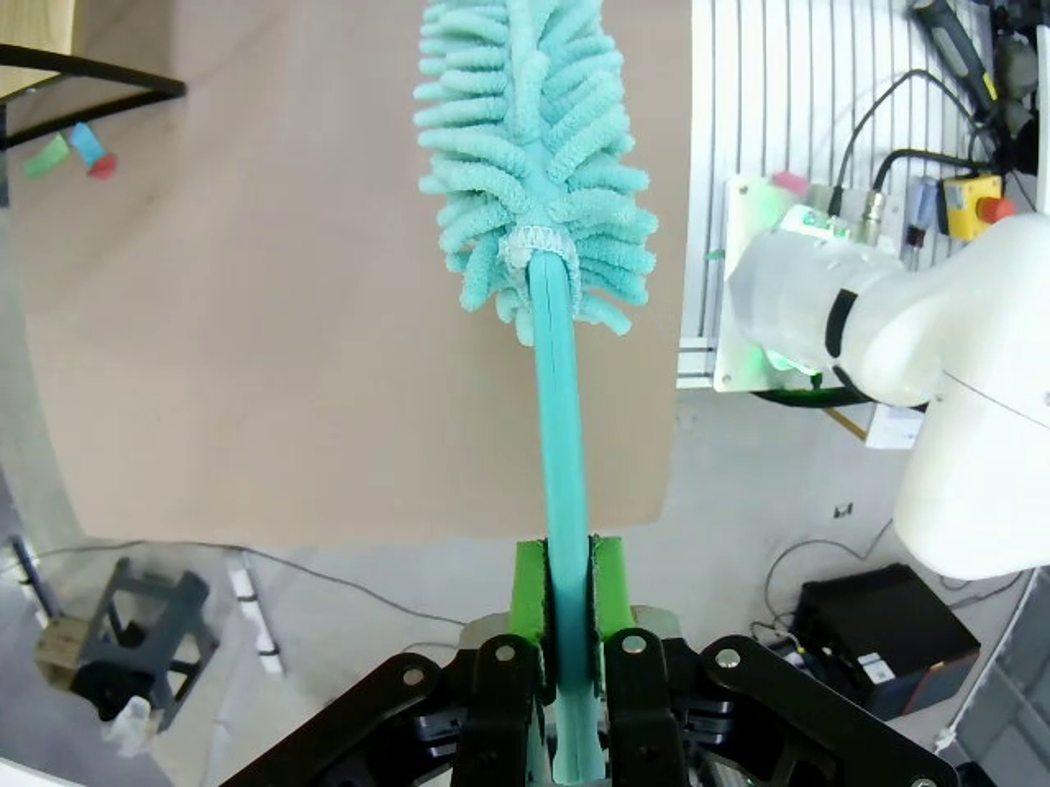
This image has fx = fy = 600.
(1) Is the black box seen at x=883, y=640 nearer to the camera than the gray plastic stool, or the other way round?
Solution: the gray plastic stool
